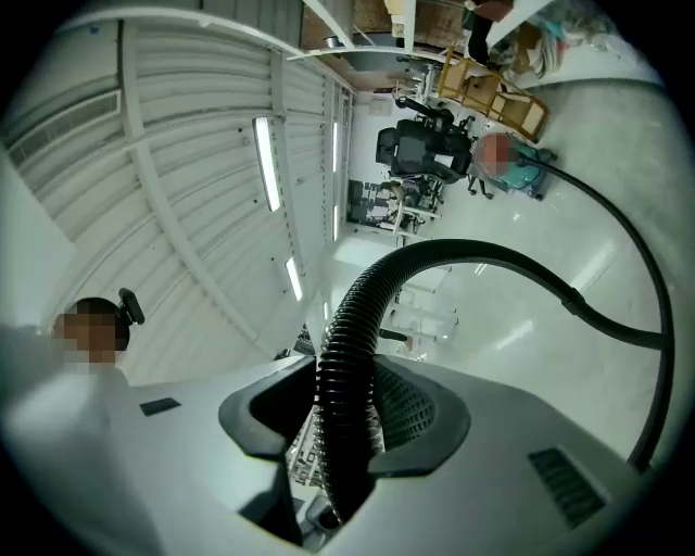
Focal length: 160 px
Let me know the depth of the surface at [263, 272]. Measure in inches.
Approximately 114.6 in.
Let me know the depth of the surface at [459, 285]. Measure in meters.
The surface at [459, 285] sits about 1.644 m away.
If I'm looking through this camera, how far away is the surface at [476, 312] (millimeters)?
Around 1226 mm.
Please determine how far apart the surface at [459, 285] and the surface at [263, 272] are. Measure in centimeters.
My estimate is 311.5 cm.
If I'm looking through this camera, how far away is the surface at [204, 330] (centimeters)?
I'd say 179.7 cm.
